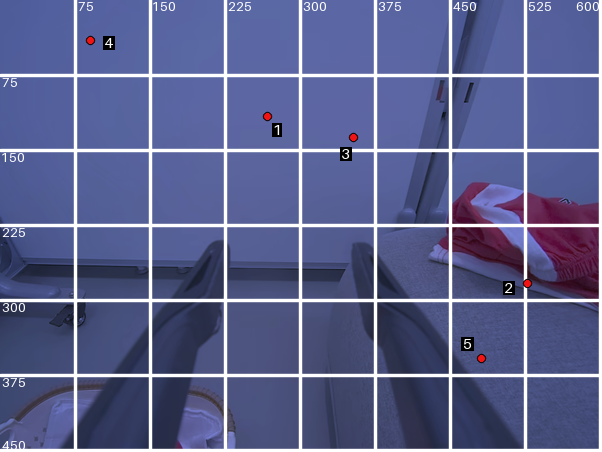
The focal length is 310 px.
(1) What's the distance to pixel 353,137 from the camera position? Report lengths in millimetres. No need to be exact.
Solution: 624
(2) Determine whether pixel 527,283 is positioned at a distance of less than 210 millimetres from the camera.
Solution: nope
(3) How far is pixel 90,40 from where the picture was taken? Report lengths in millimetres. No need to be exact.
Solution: 498
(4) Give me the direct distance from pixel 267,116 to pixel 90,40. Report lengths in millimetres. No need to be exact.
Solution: 337
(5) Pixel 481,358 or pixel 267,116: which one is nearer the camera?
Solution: pixel 481,358
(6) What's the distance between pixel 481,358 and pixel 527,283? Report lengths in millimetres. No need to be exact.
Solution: 104
